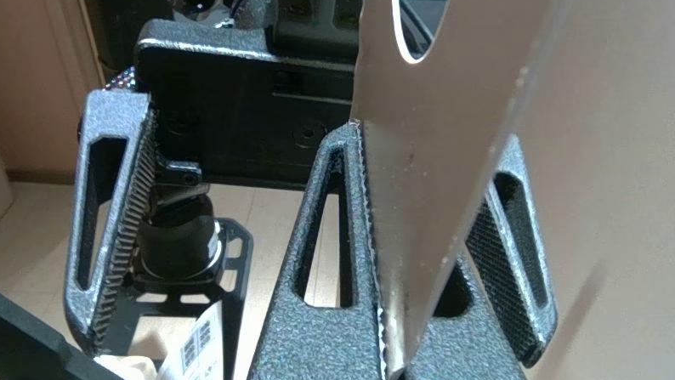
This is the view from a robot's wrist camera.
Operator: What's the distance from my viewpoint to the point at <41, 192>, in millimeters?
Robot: 1531
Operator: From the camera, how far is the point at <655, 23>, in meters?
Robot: 0.483
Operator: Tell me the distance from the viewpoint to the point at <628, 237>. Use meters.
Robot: 0.530
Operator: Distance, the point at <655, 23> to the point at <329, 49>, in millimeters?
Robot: 429
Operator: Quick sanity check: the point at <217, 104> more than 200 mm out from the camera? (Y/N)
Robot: N
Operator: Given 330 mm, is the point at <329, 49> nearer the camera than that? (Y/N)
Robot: Y
